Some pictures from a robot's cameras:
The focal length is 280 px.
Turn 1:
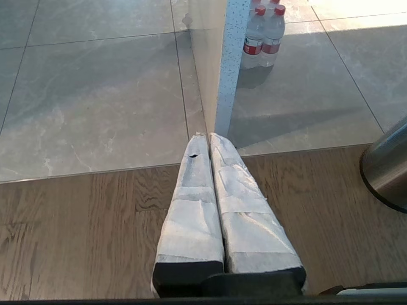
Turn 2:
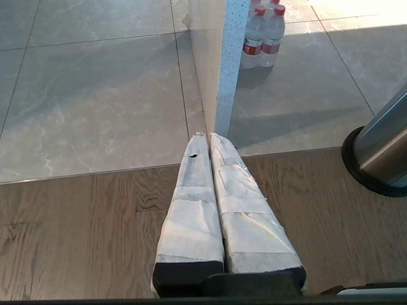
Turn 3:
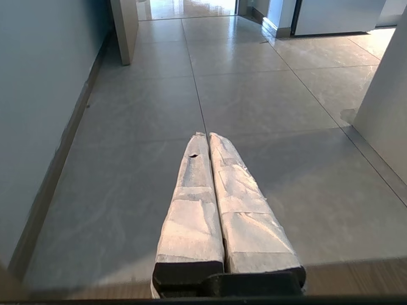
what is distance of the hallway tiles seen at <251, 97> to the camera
Somewhere near 151.4 centimetres.
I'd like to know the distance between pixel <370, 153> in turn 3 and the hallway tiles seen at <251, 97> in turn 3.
They're about 62.0 centimetres apart.
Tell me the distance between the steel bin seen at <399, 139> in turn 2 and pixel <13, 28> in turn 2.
About 147.2 centimetres, straight-line.
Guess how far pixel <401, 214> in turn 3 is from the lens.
95.2 centimetres from the camera.
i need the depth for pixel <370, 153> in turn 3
Roughly 118.4 centimetres.
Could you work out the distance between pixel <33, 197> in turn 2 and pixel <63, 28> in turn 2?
78.9 centimetres
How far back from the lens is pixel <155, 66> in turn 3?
I'd estimate 181.7 centimetres.
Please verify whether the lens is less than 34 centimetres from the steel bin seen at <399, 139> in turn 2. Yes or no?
No
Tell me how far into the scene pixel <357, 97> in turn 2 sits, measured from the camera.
Approximately 99.3 centimetres.
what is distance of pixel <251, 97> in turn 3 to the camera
Its depth is about 152.2 centimetres.
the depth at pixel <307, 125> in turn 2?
About 92.3 centimetres.
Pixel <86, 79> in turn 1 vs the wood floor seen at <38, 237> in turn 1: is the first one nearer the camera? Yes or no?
No
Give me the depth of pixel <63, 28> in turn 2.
Somewhere near 115.9 centimetres.
